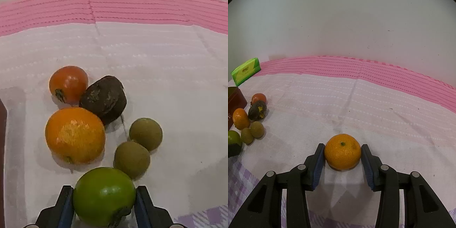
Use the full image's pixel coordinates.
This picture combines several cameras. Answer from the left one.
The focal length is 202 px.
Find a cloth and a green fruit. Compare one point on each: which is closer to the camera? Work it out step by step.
Cloth: at (171, 74), depth ≈ 19.6 cm
Green fruit: at (104, 196), depth ≈ 10.4 cm
Compare the depths: 10.4 < 19.6
Closer: green fruit
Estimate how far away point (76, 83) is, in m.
0.155
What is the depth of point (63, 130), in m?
0.119
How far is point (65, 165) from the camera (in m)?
0.147
